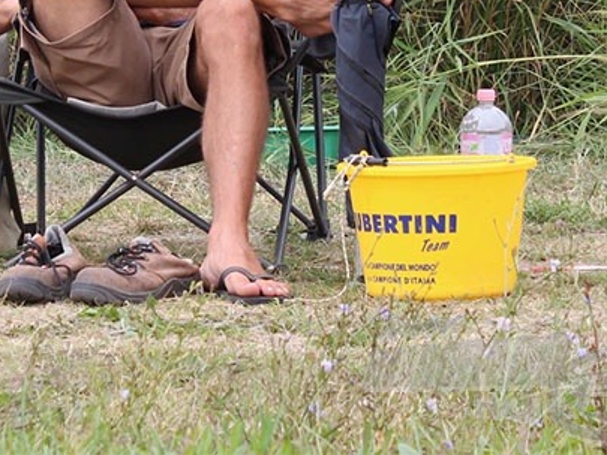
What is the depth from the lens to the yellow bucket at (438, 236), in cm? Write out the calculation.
Opposite edges: (341, 168), (535, 168)
Actual size across the line of sight ≈ 30.8 cm
Size in the image = 535 − 341 = 194 px
Focal length ≈ 3810 px
Distance = focal length × actual size ÷ size in the image = 3810 × 30.8 ÷ 194 = 604.9 cm
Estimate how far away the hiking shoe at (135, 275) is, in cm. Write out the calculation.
Opposite edges: (69, 290), (198, 266)
Actual size across the line of sight ≈ 22.2 cm
Size in the image = √((198 − 69)² + (290 − 266)²) = 131 px
Distance = focal length × actual size ÷ size in the image = 3810 × 22.2 ÷ 131 = 645.7 cm
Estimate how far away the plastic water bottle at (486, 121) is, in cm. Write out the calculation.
Opposite edges: (486, 88), (486, 155)
Actual size across the line of sight ≈ 15.7 cm
Size in the image = 155 − 88 = 67 px
Distance = focal length × actual size ÷ size in the image = 3810 × 15.7 ÷ 67 = 892.8 cm
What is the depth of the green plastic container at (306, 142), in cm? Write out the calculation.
Opposite edges: (264, 145), (338, 145)
Actual size across the line of sight ≈ 19.1 cm
Size in the image = 338 − 264 = 74 px
Distance = focal length × actual size ÷ size in the image = 3810 × 19.1 ÷ 74 = 983.4 cm
